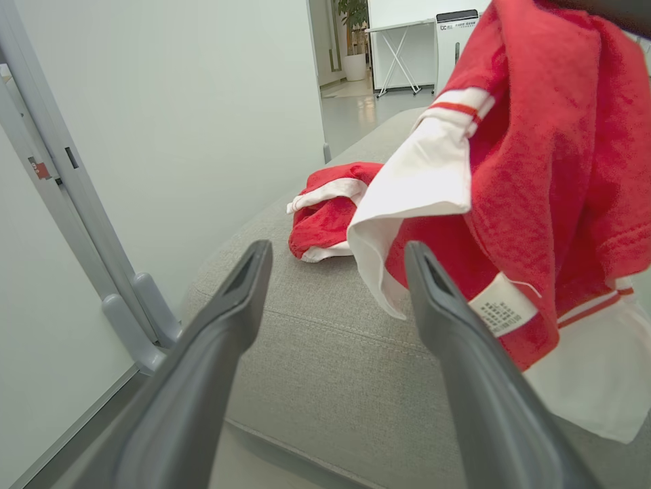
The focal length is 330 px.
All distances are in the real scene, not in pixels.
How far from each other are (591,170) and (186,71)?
31.07 inches

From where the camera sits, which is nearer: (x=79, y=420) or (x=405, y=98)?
(x=79, y=420)

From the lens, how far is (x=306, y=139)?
122.1 centimetres

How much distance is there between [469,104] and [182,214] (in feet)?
2.340

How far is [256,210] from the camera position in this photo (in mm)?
985

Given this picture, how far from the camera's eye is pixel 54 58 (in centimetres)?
48.9

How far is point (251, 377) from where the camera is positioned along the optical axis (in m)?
0.400

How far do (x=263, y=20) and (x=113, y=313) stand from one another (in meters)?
0.858

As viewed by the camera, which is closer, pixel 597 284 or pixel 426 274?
pixel 426 274

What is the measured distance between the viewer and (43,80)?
48.0 centimetres

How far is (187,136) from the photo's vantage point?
28.95 inches

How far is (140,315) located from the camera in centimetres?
66.4

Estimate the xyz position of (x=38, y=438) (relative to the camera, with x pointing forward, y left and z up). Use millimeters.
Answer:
(518, 458, -310)

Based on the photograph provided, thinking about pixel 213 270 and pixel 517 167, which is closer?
pixel 517 167

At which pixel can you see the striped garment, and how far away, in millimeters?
(559, 169), 134 millimeters

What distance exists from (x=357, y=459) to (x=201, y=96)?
0.767 m

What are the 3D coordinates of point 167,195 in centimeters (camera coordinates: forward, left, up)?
(70.5, 33.6, 10.5)

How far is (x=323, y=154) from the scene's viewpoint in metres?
1.351

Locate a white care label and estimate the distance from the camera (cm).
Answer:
[501,309], 15.0 cm

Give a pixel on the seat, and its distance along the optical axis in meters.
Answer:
(315, 354), 0.345 meters
